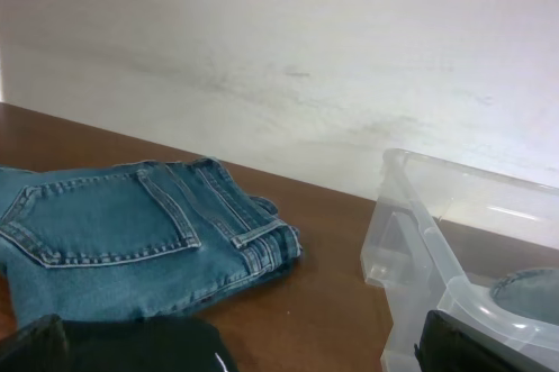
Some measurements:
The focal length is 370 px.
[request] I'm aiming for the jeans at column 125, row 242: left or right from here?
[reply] left
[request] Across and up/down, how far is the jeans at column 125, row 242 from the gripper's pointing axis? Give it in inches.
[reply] left 4.1 in, down 3.7 in
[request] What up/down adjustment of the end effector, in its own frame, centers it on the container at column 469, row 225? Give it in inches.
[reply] down 5.5 in
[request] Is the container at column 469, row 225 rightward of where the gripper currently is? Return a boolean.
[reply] true
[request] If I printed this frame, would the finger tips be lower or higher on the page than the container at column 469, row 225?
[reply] lower
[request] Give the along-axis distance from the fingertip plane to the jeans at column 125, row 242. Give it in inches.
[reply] 7.6 in
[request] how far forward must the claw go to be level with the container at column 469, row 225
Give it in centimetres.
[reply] 30.6 cm
